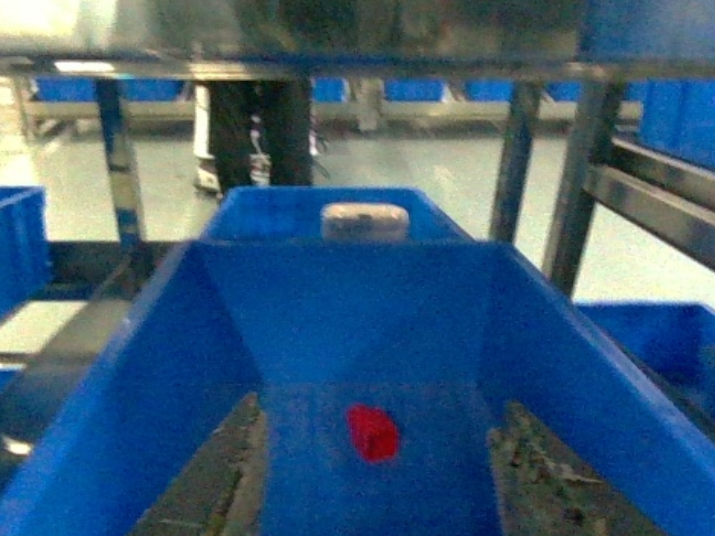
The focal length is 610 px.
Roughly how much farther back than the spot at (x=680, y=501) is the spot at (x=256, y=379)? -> Roughly 14.4 in.
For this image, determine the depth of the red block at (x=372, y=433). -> Roughly 22.6 in.
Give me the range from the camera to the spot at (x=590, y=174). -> Roughly 37.6 in.
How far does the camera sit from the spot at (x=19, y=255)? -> Roughly 35.8 in.
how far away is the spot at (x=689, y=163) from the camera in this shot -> Roughly 35.1 in.
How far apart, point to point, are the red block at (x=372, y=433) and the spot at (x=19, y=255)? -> Roughly 25.9 in.
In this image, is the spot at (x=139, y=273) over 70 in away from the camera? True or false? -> False.
